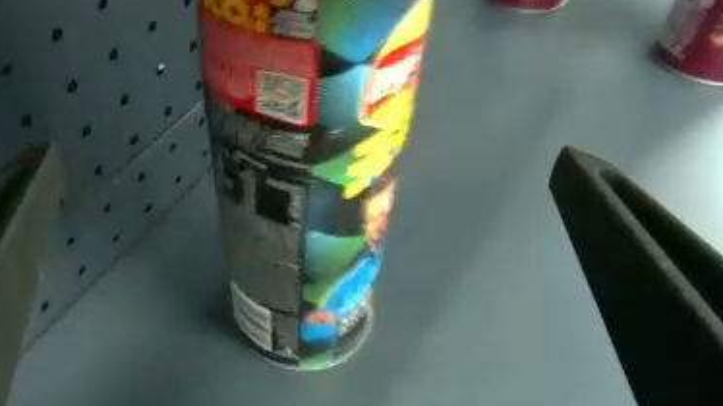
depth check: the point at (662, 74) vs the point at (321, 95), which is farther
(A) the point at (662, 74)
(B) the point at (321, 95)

A

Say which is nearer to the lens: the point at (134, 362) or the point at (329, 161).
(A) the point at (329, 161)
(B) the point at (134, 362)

A

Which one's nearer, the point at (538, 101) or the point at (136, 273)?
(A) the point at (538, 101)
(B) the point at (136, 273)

B

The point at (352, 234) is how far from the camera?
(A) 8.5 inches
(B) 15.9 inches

A

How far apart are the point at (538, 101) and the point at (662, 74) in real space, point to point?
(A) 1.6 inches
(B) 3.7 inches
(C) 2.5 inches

B

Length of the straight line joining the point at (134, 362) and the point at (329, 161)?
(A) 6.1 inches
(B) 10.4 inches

A

